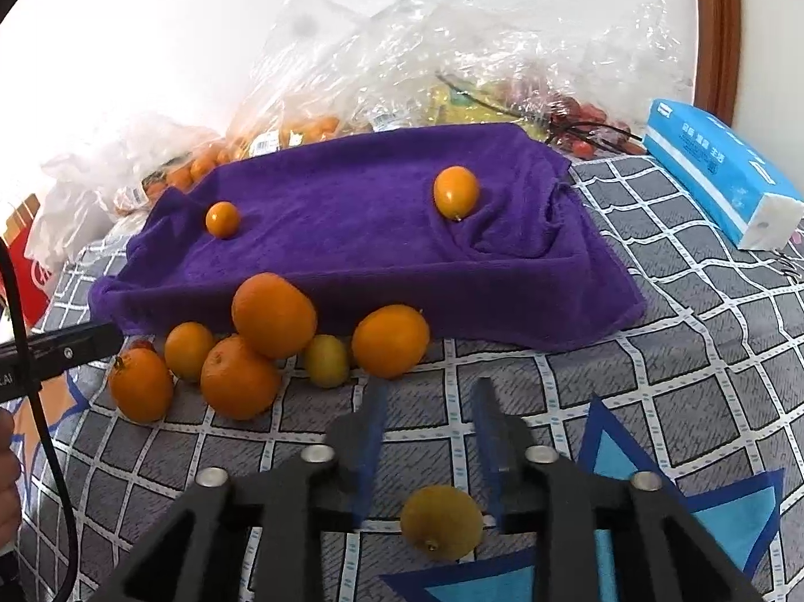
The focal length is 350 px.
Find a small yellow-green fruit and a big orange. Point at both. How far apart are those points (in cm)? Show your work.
Small yellow-green fruit: at (325, 360), depth ≈ 15.3 cm
Big orange: at (274, 315), depth ≈ 13.5 cm
Gap in the image plane ≈ 2.7 cm
Depth gap = 15.3 − 13.5 = 1.8 cm
Straight-line distance = √(gap in the image plane² + depth gap²) = √(2.7² + 1.8²) = 3.2 cm
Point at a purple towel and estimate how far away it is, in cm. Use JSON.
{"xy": [365, 252], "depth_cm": 22.5}
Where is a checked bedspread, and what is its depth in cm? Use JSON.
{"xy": [708, 377], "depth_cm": 12.2}
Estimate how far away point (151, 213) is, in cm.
24.5
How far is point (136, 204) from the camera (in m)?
0.345
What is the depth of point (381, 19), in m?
0.327
